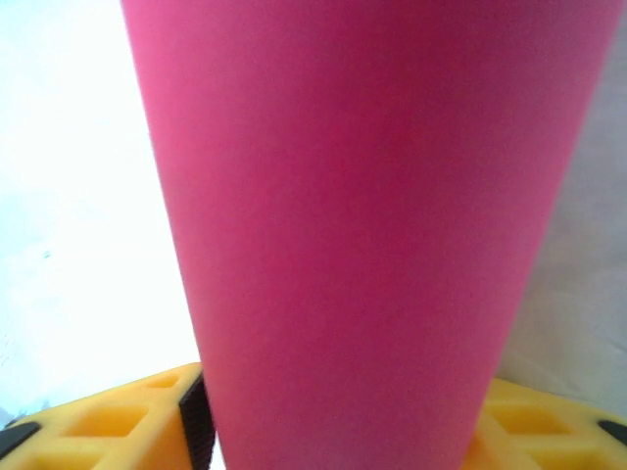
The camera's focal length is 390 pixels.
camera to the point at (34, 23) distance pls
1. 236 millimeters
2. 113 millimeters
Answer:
2
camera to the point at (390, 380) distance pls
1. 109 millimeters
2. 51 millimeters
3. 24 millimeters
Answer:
2
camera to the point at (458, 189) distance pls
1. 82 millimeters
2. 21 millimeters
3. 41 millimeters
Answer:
3
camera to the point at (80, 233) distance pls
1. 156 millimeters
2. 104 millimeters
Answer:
1
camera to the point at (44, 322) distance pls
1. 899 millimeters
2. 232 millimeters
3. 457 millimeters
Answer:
2
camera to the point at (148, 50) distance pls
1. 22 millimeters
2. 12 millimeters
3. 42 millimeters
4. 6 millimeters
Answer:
3
